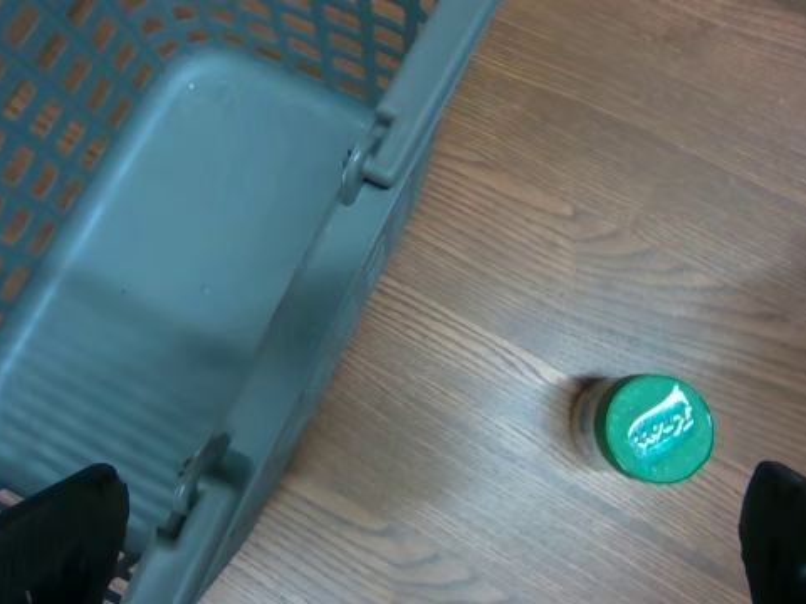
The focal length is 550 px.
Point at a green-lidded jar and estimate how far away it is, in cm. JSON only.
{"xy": [640, 416], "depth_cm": 32.6}
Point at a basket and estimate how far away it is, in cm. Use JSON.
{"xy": [155, 153], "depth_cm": 44.4}
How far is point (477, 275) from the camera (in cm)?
43.1
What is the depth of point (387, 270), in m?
0.432
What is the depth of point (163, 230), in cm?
43.2
